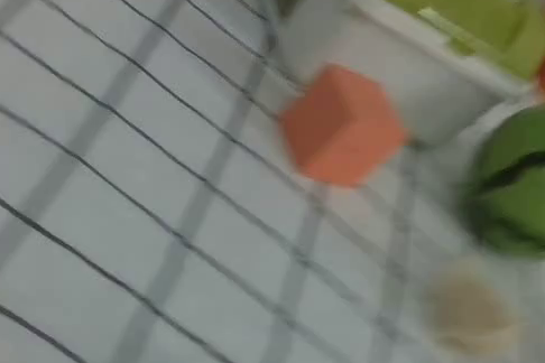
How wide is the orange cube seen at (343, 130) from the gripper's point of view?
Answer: ~0.050 m
